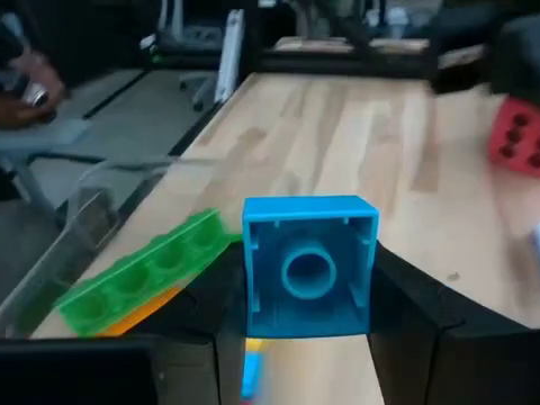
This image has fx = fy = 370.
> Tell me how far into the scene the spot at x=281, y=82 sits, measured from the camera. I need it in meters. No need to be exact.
0.63
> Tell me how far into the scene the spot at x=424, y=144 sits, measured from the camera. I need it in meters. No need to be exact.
0.45
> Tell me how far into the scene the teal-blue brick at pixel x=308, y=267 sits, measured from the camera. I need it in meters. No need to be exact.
0.10
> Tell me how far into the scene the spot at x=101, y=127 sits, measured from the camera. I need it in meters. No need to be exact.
2.38
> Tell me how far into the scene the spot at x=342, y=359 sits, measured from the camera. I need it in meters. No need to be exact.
0.27
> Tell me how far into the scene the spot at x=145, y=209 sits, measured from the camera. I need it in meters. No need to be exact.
0.41
